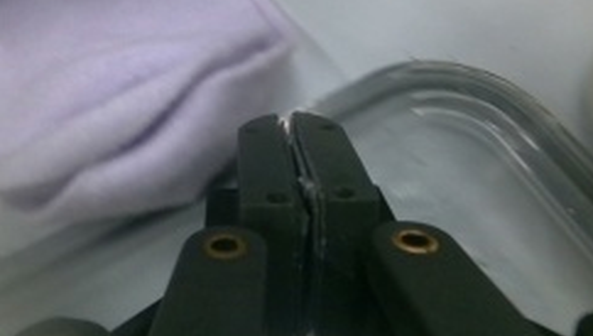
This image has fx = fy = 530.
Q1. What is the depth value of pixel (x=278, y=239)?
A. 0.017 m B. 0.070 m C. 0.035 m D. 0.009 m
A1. B. 0.070 m

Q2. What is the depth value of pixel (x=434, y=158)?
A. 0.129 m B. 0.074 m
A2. A. 0.129 m

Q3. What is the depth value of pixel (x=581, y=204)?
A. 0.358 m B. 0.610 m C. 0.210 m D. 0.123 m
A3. D. 0.123 m

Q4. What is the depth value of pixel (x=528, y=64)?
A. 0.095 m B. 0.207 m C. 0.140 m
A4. C. 0.140 m

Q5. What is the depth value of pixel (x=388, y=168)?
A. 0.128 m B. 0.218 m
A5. A. 0.128 m

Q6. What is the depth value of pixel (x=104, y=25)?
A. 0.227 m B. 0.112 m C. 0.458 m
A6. B. 0.112 m

